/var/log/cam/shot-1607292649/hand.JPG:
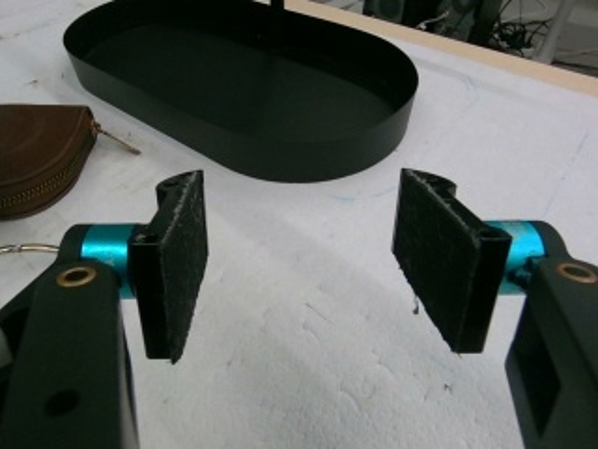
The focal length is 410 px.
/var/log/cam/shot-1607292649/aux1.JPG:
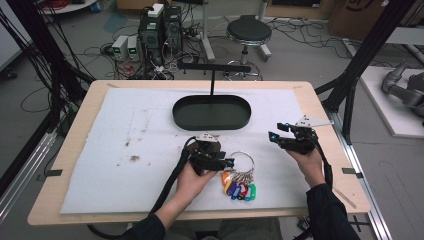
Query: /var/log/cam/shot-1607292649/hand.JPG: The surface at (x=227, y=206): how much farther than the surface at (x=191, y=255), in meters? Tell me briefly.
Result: Looks like 0.130 metres.
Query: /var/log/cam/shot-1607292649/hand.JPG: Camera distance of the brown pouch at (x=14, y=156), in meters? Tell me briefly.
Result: It's roughly 0.215 metres from the lens.
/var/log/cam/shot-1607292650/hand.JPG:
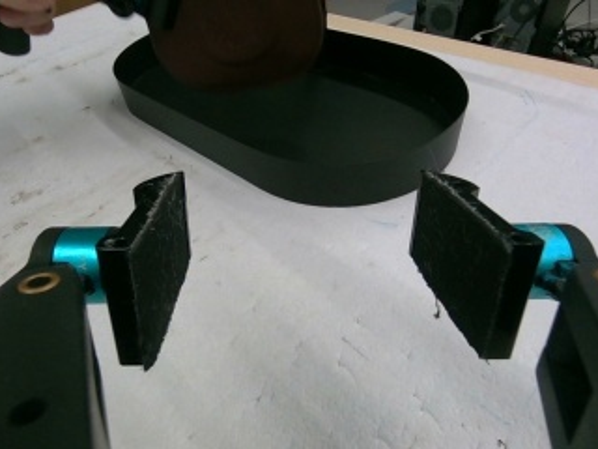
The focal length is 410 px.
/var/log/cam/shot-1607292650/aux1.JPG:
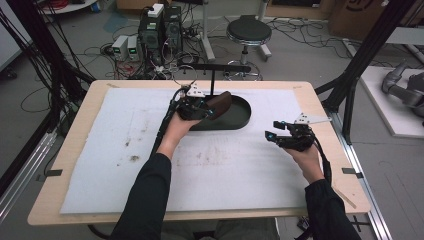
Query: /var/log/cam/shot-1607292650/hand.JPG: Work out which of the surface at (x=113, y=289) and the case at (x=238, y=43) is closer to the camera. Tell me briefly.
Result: It's the surface at (x=113, y=289).
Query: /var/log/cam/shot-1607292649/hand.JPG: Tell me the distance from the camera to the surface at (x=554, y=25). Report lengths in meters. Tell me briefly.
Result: The depth is 1.455 metres.
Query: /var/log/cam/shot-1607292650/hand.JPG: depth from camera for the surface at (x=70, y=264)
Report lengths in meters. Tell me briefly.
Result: Looks like 0.075 metres.
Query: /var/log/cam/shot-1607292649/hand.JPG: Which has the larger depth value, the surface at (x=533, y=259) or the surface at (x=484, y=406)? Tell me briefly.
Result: Looks like the surface at (x=484, y=406).
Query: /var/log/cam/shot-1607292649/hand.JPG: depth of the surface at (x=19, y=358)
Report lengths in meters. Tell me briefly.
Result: Its depth is about 0.052 metres.
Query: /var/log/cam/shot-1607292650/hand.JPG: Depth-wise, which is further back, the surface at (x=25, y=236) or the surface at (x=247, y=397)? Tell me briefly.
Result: The surface at (x=25, y=236), by depth.
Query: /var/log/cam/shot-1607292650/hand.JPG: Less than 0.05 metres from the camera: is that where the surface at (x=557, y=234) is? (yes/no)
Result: no
